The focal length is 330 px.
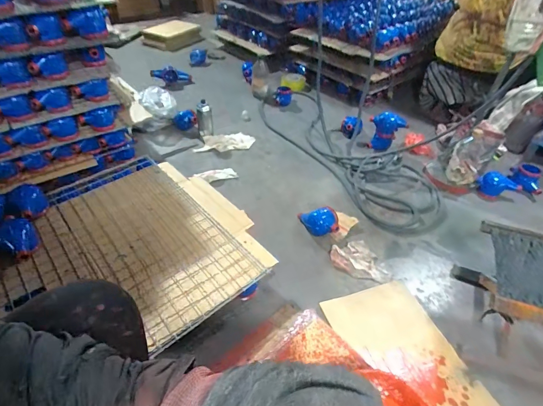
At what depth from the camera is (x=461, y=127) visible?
1.254m

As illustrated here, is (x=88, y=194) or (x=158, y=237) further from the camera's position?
(x=88, y=194)

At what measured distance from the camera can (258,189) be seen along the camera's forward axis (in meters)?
1.194

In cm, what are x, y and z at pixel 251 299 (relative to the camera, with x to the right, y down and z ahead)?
(-5.3, 26.0, 89.4)

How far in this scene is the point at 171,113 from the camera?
1.462 metres

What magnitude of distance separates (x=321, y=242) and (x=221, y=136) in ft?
2.248

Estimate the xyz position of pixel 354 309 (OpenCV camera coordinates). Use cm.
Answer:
(22.5, 28.8, 90.1)

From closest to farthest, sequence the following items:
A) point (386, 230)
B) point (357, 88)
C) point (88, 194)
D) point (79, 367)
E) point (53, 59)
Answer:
point (79, 367), point (53, 59), point (88, 194), point (386, 230), point (357, 88)

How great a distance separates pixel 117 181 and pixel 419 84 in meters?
1.576

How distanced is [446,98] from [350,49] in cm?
55.6

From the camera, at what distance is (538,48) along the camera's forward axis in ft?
3.110

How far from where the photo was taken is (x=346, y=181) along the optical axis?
4.295 ft

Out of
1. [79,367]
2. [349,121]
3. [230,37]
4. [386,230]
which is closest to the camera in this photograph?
[79,367]

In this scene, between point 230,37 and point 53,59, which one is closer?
point 53,59

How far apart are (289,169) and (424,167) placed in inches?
21.97

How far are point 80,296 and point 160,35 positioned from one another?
6.824 feet

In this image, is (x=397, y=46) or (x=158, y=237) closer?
(x=158, y=237)

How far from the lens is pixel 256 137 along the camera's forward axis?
147.3 centimetres

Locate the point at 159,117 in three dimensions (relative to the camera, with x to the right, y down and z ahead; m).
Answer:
(-0.492, -0.377, 1.459)

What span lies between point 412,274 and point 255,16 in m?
1.727

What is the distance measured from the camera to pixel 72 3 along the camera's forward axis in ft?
2.806

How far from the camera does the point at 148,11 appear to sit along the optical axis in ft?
7.556

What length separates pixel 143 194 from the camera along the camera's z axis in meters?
1.037
